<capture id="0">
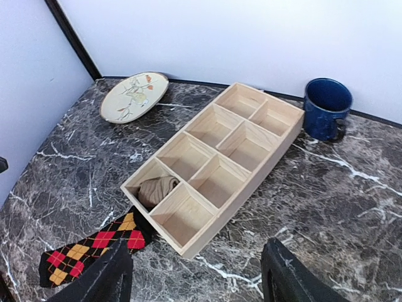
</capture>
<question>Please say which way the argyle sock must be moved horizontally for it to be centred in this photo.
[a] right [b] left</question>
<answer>a</answer>
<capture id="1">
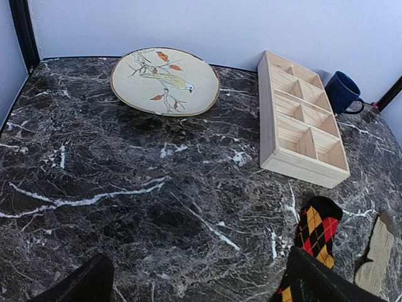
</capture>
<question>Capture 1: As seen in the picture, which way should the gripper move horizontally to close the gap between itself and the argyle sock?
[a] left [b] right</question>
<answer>b</answer>
